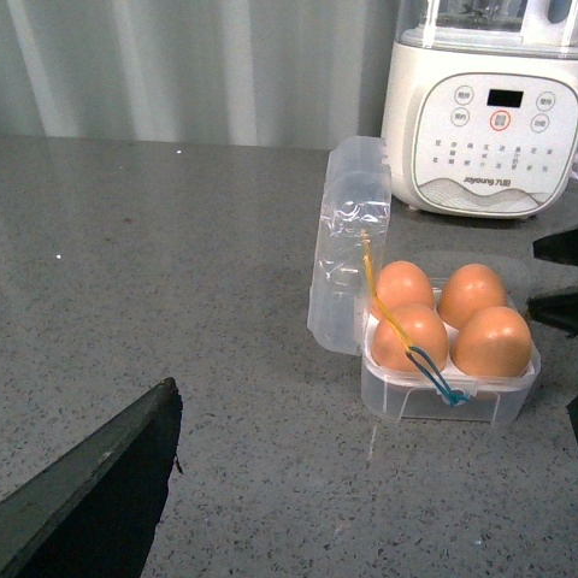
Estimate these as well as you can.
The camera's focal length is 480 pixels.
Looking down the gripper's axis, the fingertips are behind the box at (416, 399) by 5 inches.
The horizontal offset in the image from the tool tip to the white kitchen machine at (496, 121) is 6 inches to the right.
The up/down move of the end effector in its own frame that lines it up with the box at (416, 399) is 4 inches down.
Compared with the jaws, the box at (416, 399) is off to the right.
